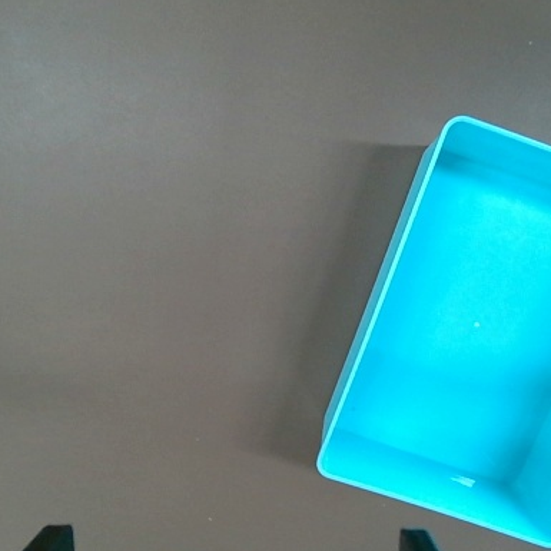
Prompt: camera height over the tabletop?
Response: The camera is at 22.0 inches.

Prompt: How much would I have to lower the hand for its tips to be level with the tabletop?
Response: The tips are 16.3 inches up.

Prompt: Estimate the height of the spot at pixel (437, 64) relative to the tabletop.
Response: Its height is 0.0 inches.

